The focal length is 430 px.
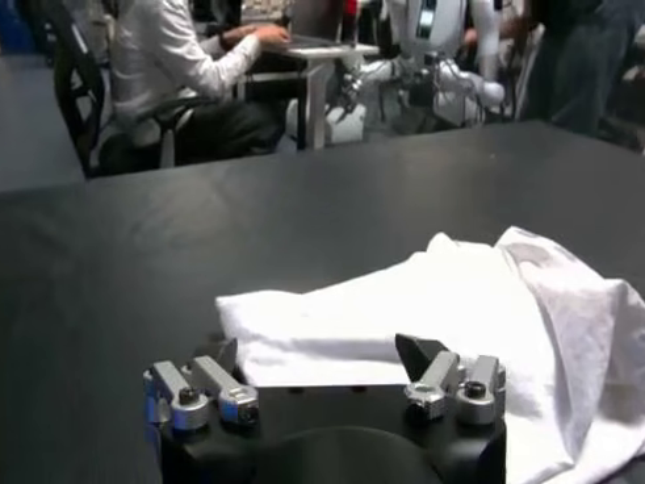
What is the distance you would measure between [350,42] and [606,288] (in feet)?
5.255

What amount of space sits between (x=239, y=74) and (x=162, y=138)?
0.347 meters

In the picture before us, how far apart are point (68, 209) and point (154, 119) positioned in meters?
1.090

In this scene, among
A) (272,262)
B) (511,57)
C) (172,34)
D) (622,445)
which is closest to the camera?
(622,445)

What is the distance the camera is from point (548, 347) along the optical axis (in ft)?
0.910

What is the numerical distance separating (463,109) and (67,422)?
2040mm

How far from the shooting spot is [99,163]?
1.594 metres

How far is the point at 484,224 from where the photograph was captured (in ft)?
1.529

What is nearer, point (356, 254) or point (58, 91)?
point (356, 254)

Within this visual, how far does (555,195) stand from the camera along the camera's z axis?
533 mm

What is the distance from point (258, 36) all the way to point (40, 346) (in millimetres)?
1547

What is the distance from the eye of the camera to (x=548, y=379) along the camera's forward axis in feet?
0.888

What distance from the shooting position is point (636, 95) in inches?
120.87

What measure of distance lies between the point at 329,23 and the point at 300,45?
0.517ft

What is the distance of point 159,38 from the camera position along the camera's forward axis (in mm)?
1333

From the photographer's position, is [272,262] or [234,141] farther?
[234,141]

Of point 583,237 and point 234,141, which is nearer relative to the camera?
point 583,237

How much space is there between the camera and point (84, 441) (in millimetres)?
236

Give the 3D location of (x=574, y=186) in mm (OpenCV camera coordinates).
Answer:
(318, -70, 558)

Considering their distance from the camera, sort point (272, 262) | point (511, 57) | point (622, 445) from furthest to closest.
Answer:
point (511, 57), point (272, 262), point (622, 445)

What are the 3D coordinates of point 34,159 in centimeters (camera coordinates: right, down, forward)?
(-180.9, -51.6, 260.9)

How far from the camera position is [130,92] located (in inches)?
57.04

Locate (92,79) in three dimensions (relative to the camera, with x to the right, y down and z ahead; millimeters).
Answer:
(-769, -542, 1398)
